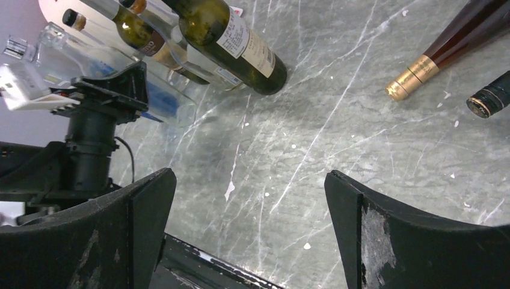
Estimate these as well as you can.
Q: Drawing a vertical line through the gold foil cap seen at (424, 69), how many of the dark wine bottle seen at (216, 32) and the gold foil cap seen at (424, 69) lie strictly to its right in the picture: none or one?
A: none
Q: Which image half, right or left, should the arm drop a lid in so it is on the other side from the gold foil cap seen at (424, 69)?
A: left
